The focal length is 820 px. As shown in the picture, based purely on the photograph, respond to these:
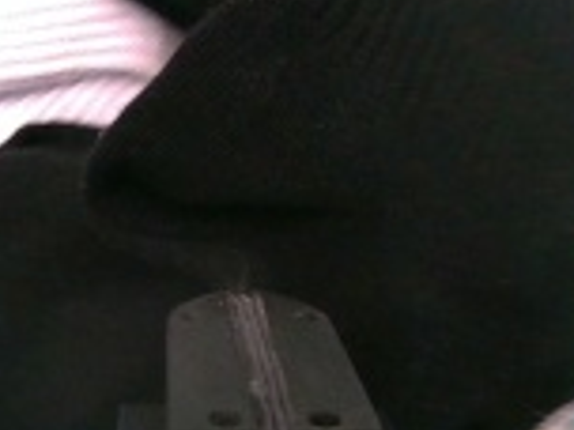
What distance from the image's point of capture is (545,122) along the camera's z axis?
0.486 ft

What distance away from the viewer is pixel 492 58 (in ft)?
0.47

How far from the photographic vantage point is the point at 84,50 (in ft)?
0.56

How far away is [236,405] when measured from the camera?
0.271 feet

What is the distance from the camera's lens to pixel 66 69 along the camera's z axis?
170 millimetres

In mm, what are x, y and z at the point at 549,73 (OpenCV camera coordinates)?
(43, -23, 149)

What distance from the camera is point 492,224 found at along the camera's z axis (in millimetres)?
147

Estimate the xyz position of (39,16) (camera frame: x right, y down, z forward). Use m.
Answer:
(-0.051, -0.040, 0.167)

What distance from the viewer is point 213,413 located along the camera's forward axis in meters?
0.08

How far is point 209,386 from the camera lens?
86mm

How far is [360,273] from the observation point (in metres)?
0.13
